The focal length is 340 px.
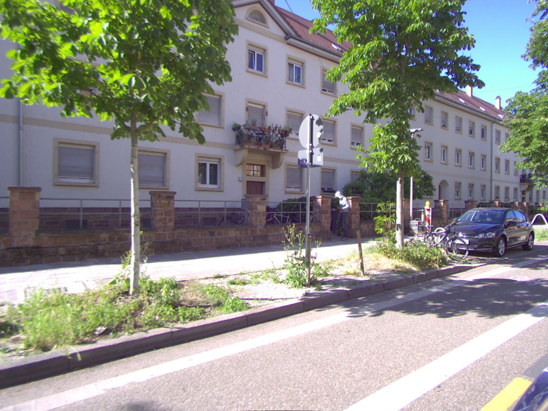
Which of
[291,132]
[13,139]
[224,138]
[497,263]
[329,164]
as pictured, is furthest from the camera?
[329,164]

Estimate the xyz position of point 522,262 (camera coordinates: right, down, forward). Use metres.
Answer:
(6.69, 1.49, 9.02)

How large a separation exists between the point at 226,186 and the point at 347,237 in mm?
6805

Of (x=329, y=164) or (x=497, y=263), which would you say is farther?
(x=329, y=164)

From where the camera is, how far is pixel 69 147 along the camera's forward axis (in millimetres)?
13039

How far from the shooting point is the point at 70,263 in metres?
7.48

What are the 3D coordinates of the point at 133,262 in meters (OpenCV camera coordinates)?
(-3.15, 1.23, 7.71)

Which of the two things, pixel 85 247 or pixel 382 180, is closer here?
pixel 85 247

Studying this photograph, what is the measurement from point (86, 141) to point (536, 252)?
1653 centimetres

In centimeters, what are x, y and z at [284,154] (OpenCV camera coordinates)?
(59, -273, 1880)

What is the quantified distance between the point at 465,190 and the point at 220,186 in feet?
84.0

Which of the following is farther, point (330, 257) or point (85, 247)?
point (330, 257)

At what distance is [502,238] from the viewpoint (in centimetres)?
1013

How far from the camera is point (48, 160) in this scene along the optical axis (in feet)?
41.1

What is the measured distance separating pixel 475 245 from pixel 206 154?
1159 cm

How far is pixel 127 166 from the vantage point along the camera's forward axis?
46.4ft

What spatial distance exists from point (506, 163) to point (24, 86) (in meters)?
44.1

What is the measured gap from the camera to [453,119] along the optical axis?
30128 mm

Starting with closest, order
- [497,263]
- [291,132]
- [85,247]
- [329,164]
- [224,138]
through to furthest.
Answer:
[85,247] → [497,263] → [224,138] → [291,132] → [329,164]

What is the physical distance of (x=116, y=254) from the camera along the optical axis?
825cm

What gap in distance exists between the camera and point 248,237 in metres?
10.4

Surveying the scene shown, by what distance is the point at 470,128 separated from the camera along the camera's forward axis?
32074 mm

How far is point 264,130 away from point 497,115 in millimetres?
29568
